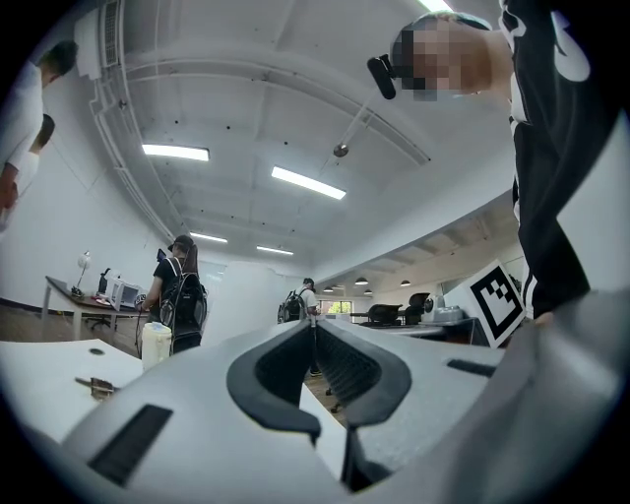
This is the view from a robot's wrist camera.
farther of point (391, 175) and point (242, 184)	point (242, 184)
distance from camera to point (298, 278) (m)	5.5
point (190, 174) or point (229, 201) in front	point (190, 174)
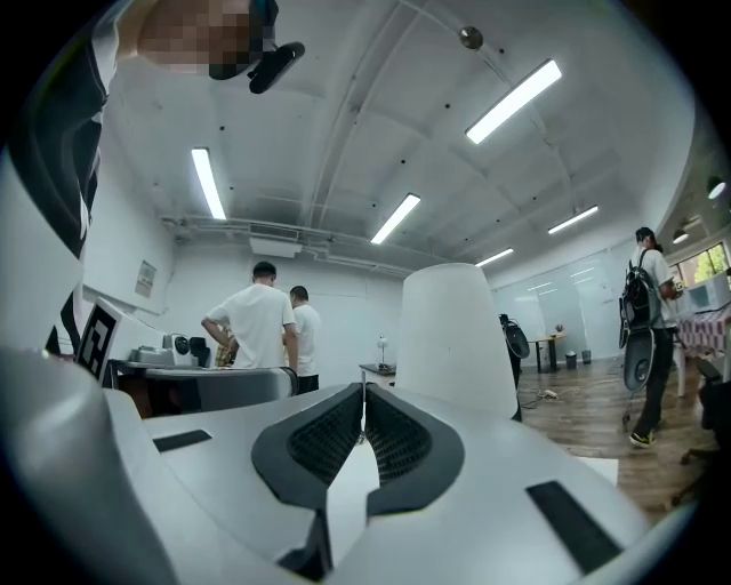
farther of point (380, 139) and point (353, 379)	point (353, 379)
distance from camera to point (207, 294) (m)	2.6
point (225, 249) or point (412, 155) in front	point (412, 155)
